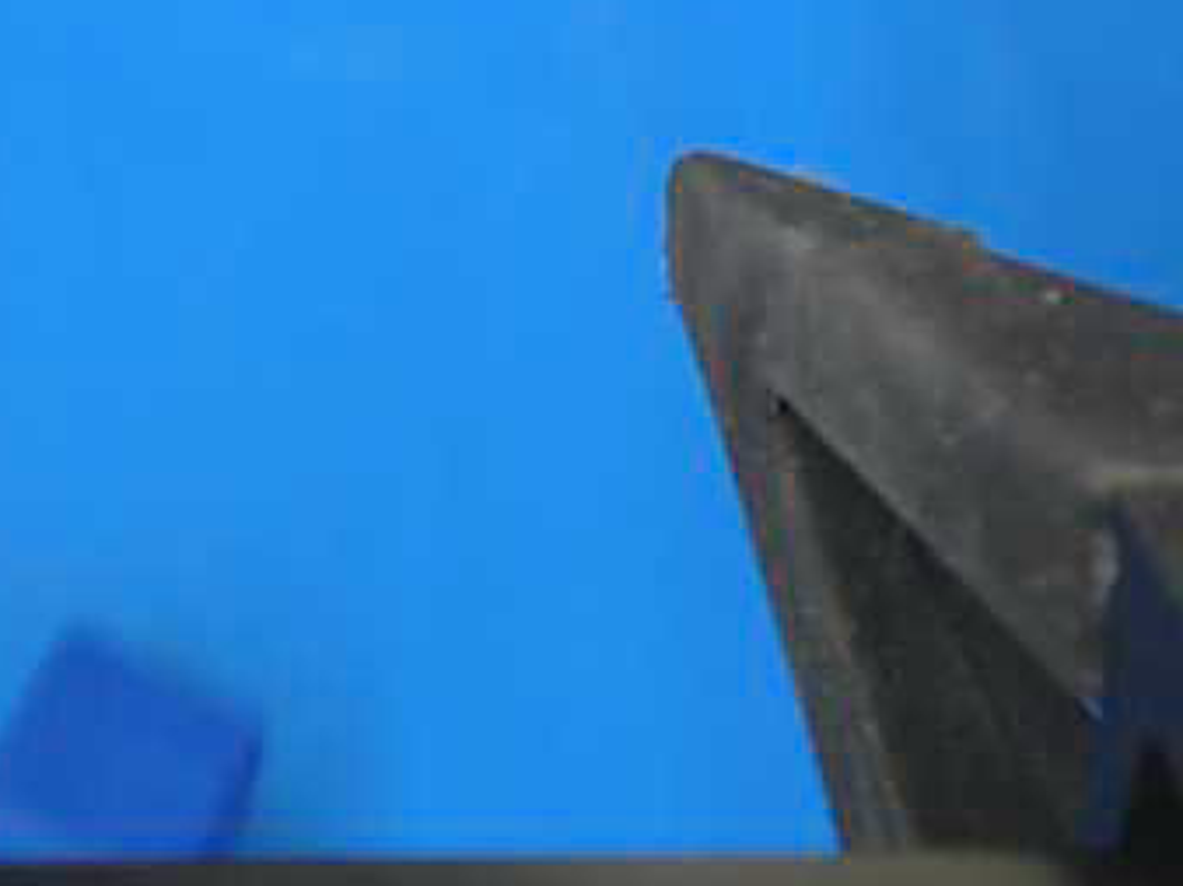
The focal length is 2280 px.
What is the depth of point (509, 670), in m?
0.43
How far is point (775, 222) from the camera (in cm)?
13.2
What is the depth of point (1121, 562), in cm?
8.8
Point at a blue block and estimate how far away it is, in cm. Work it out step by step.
Location: (117, 765)
Opposite edges: (4, 730), (230, 843)
Size in the image = sqrt((230 - 4)**2 + (843 - 730)**2) = 253 px
Actual size ~ 4.1 cm
Depth = focal length * actual size / size in the image = 2280 * 4.1 / 253 = 36.9 cm
